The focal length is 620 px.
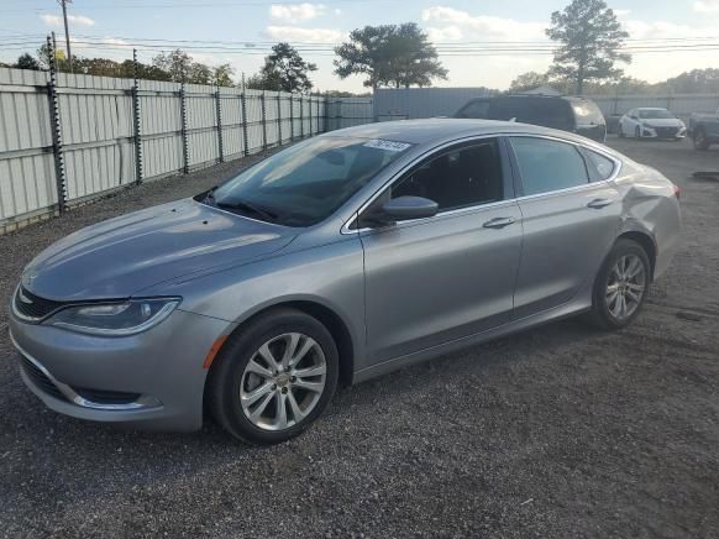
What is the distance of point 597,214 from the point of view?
4.48 metres

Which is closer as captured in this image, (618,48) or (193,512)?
(193,512)

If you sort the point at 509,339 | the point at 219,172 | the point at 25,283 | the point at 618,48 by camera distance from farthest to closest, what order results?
1. the point at 618,48
2. the point at 219,172
3. the point at 509,339
4. the point at 25,283

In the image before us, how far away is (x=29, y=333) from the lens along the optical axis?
9.63ft

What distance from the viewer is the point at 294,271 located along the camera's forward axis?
119 inches

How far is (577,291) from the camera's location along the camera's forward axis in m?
4.47

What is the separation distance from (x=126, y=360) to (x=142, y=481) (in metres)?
0.61

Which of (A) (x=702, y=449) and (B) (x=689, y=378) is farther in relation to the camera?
(B) (x=689, y=378)

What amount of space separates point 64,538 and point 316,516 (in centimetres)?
102

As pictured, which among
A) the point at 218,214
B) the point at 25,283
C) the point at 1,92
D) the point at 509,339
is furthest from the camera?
the point at 1,92

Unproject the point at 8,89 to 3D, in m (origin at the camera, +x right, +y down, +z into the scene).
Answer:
(-4.47, -2.28, 7.90)

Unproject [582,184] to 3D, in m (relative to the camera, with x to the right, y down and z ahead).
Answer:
(1.60, -0.61, 4.52)

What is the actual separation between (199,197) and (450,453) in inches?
95.3

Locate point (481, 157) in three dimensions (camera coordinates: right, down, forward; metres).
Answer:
(0.77, -0.71, 3.99)

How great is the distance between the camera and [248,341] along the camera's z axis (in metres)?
2.91

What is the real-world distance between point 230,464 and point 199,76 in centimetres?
5620

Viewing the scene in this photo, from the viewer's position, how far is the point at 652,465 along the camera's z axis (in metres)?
3.09

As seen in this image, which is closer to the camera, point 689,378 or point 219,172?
point 689,378

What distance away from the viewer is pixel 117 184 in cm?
1138

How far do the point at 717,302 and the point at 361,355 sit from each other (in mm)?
3867

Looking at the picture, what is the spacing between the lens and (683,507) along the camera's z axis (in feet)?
9.07

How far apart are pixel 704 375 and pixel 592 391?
855 millimetres

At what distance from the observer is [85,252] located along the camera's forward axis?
3.23 meters
